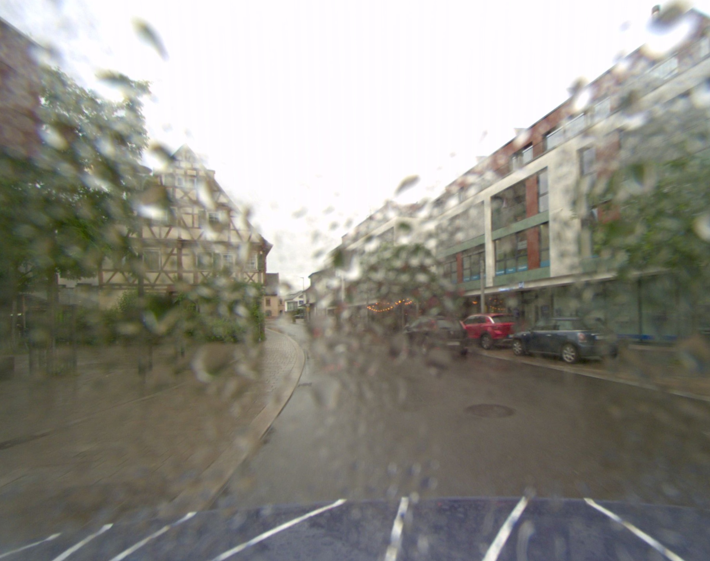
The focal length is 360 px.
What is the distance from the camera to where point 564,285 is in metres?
17.1

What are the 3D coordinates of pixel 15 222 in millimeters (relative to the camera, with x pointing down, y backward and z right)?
(-1181, -9196, -7305)

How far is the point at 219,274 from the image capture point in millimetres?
23508

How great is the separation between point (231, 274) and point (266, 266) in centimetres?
245

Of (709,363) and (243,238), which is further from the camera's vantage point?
(243,238)

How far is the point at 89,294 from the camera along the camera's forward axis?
4346cm

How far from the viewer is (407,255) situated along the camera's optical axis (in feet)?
78.3

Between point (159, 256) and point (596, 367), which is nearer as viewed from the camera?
point (596, 367)

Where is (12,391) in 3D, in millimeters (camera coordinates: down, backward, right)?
(2499, -8843, -7420)

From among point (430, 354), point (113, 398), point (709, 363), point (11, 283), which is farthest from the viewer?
point (11, 283)

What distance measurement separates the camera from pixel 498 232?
858 inches

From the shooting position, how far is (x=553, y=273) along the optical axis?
56.0 feet

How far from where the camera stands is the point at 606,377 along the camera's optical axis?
8.83 m

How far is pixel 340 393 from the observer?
300 inches

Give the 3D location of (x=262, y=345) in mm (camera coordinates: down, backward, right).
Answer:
(3612, -20242, -4887)

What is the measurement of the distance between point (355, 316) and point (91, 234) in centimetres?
3619

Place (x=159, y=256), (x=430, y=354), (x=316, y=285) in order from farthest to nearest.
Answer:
(x=316, y=285) > (x=159, y=256) > (x=430, y=354)

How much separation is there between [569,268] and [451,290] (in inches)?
457

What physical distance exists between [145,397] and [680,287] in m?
17.9

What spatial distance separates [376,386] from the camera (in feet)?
26.2

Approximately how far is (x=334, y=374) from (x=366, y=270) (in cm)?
1512

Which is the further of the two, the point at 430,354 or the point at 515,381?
the point at 430,354

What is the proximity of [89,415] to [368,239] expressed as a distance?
30.9 meters
